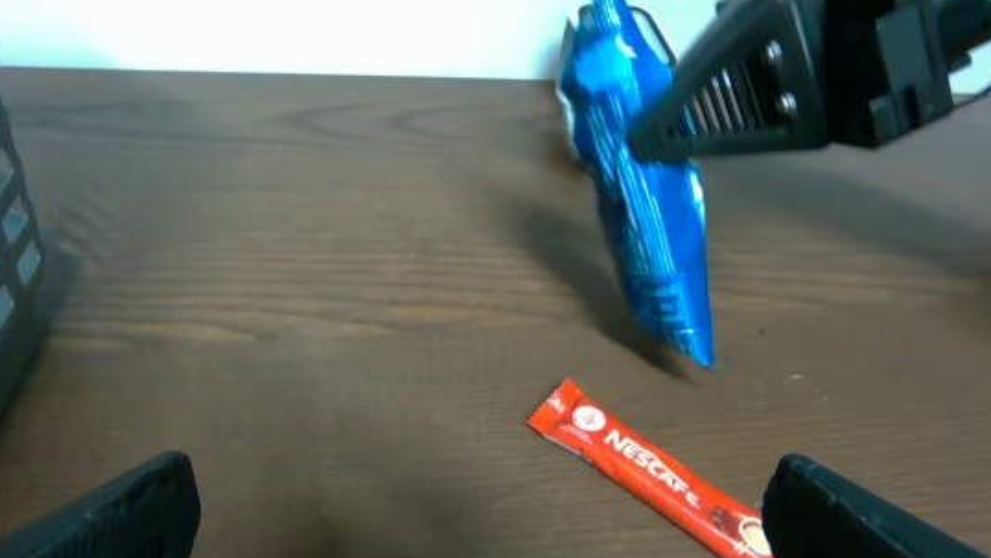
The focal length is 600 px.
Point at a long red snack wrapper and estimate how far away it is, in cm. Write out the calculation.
Location: (573, 422)
Opposite edges: (658, 511), (686, 470)
Size in pixels = sqrt((686 - 658)^2 + (511 - 470)^2) = 50 px
Actual size: about 2.3 cm
Distance = focal length * actual size / size in pixels = 600 * 2.3 / 50 = 27.6 cm
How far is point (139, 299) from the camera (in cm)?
32.4
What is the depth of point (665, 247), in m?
0.270
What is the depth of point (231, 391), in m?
0.286
